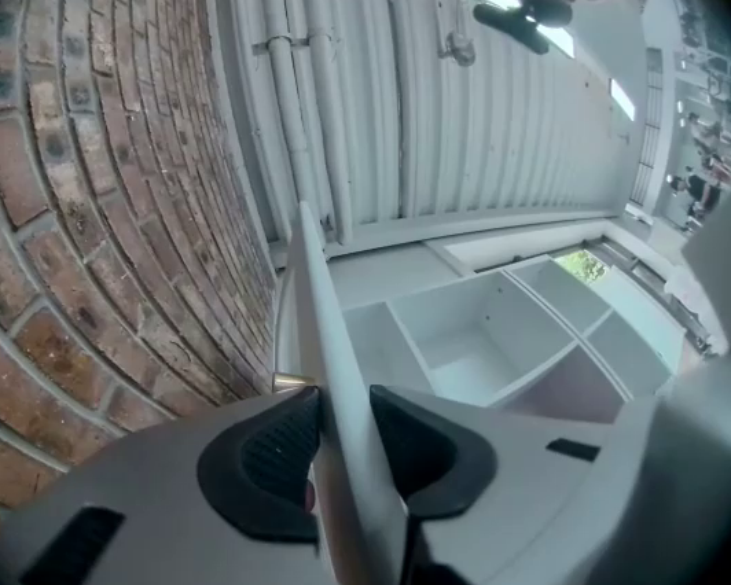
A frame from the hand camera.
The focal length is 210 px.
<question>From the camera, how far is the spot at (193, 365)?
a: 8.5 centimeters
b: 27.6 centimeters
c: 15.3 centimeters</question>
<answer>b</answer>
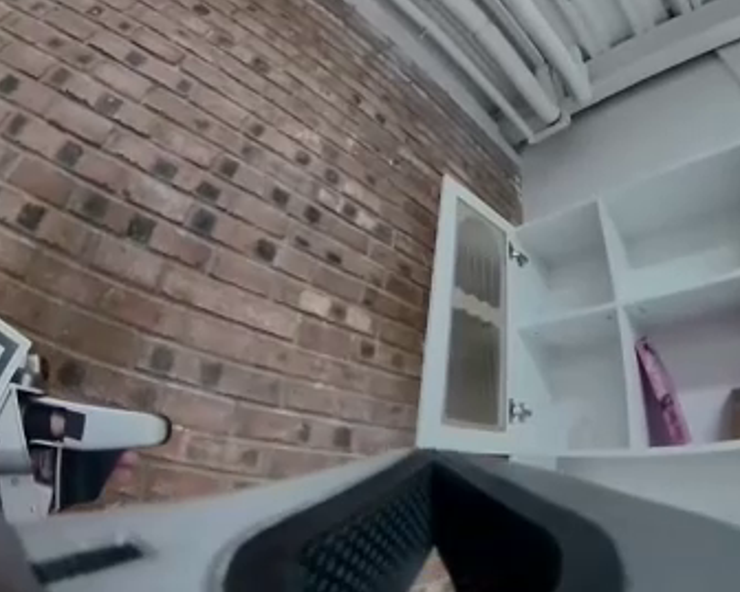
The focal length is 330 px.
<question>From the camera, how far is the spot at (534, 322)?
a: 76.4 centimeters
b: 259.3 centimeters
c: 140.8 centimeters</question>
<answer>a</answer>
